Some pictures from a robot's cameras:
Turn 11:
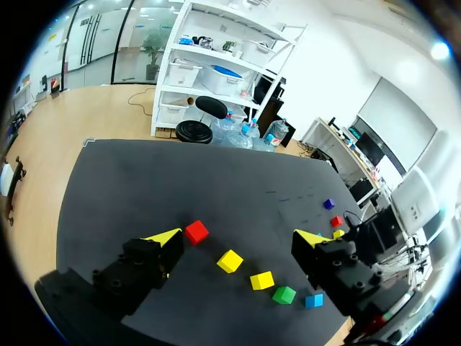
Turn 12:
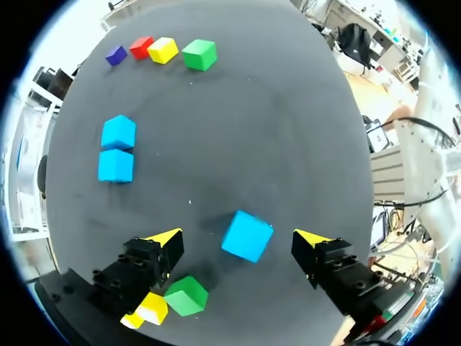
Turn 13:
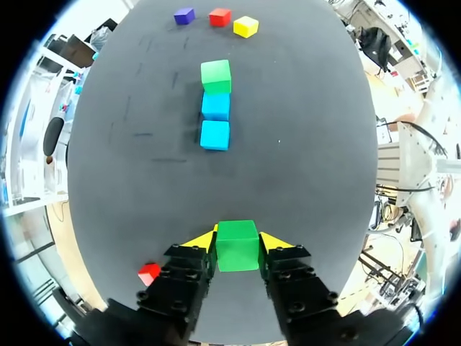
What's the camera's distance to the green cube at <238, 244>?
~9.7 centimeters
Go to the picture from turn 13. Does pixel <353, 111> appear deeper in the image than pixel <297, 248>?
yes
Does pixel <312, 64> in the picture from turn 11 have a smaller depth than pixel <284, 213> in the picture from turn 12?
no
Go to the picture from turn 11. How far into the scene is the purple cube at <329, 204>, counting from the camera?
~48.6 centimeters
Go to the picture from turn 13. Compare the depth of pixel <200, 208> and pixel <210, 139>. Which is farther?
pixel <200, 208>
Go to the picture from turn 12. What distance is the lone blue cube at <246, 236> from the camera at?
~10.4 centimeters
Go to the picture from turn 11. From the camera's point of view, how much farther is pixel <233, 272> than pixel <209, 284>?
~3.2 centimeters
